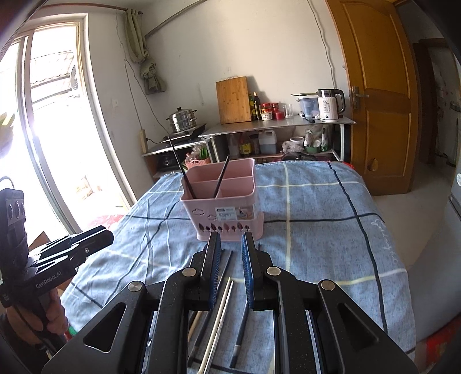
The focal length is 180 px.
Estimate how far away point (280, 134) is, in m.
1.571
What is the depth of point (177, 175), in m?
0.756
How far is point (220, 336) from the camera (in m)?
0.195
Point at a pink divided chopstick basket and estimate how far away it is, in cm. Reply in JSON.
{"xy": [234, 212], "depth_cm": 32.7}
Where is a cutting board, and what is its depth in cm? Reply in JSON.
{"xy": [231, 91], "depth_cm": 146.0}
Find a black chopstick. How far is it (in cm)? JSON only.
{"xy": [219, 181], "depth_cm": 33.5}
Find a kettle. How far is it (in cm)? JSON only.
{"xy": [328, 105], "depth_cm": 96.4}
